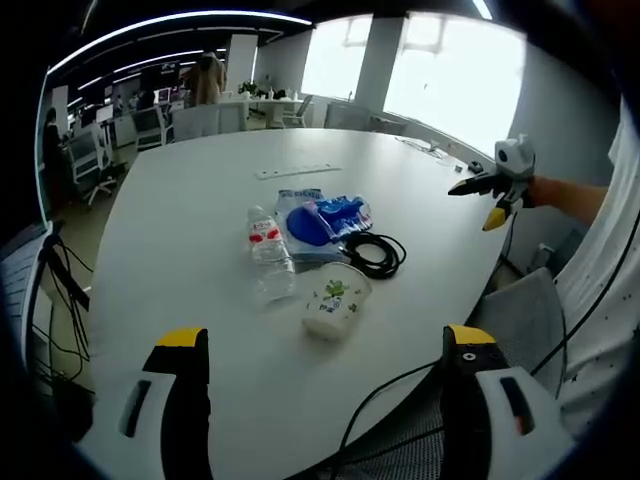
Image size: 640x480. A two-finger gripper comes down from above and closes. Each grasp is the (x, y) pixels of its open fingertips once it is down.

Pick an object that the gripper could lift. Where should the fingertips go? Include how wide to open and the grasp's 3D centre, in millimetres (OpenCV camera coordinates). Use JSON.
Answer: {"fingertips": [[307, 285], [365, 311]], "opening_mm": 82, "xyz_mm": [13, 77, 259]}

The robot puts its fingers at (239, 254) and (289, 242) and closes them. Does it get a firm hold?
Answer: Yes

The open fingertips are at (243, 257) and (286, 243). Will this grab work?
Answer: Yes

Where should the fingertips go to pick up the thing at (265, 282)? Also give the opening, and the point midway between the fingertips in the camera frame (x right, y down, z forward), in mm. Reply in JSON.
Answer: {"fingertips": [[240, 255], [286, 237]], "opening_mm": 84, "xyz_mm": [-96, 13, 320]}

